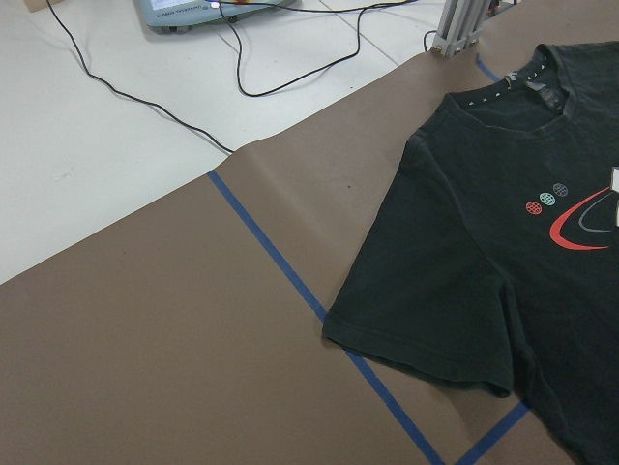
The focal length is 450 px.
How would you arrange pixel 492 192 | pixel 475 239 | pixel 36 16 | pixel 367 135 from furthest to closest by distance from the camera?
1. pixel 36 16
2. pixel 367 135
3. pixel 492 192
4. pixel 475 239

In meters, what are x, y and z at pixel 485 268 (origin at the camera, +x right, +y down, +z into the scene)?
(0.185, 0.036, 0.476)

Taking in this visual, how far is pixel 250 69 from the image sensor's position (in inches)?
30.62

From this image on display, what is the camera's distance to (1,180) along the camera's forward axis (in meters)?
0.653

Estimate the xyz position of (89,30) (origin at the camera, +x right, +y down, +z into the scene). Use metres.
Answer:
(-0.406, -0.376, 0.825)

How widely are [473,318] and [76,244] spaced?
42.4cm

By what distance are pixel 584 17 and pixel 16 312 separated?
33.89 inches

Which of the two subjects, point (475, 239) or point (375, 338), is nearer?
point (375, 338)

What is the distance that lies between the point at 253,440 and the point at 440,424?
167 mm

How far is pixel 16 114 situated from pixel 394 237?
25.04 inches

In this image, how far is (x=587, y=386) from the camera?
0.420 meters

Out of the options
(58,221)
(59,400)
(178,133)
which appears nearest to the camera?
(59,400)

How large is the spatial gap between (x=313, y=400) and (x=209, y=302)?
14.2 cm

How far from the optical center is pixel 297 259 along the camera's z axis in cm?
48.3

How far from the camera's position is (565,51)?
63.8cm

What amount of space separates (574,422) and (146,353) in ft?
1.321

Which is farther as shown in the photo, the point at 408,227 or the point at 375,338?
the point at 408,227

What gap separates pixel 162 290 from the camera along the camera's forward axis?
0.465m

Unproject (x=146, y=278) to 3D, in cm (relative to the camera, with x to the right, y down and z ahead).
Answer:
(-17.1, 4.5, 47.0)

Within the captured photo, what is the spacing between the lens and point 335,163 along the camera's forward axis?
54.7 centimetres

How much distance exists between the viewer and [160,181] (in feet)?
2.156

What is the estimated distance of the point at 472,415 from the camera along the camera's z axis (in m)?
0.409

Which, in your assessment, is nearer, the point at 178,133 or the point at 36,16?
the point at 178,133
